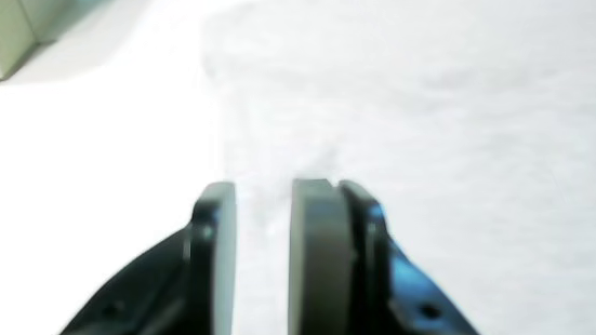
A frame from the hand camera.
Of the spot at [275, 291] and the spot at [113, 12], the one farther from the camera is the spot at [113, 12].
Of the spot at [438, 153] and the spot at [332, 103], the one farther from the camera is the spot at [332, 103].
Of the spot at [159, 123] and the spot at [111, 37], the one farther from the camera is the spot at [111, 37].
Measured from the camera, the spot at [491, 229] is 28.7 centimeters away.
